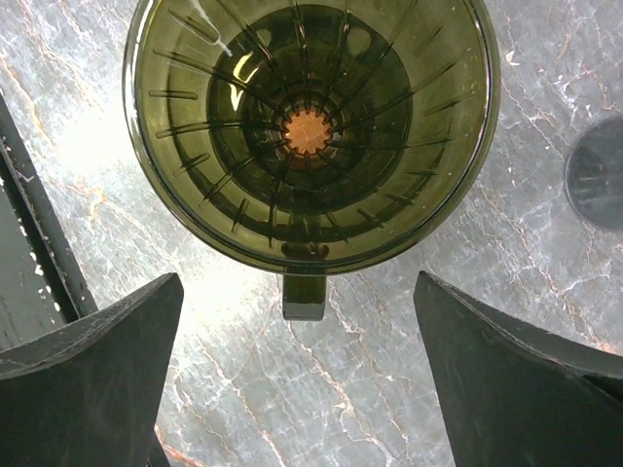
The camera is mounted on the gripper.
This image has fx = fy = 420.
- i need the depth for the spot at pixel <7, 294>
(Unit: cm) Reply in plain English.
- The spot at pixel <7, 294> appears at a camera distance of 32.5 cm.
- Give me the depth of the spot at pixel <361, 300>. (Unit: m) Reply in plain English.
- Measured from the camera, the spot at pixel <361, 300> is 0.334 m away.
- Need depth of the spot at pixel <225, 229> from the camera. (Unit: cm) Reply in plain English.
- Along the camera's viewing axis, the spot at pixel <225, 229> is 12.4 cm out.
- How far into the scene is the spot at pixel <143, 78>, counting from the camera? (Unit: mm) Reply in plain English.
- Looking through the camera, the spot at pixel <143, 78> is about 115 mm away.
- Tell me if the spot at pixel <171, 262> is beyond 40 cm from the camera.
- No.
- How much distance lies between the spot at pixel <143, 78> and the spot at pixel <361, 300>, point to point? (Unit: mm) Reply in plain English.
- distance from the spot at pixel <143, 78> to the spot at pixel <361, 300> is roughly 255 mm
